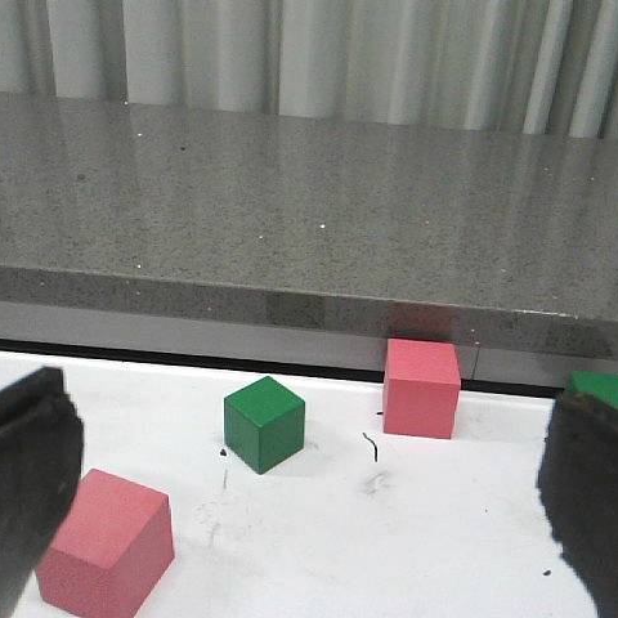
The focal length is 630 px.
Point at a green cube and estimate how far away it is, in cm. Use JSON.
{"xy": [264, 422], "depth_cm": 48.2}
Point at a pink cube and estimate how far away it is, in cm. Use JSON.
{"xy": [111, 542], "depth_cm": 36.8}
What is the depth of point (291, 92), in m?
1.132
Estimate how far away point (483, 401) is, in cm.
59.8
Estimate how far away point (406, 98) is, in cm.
112.1
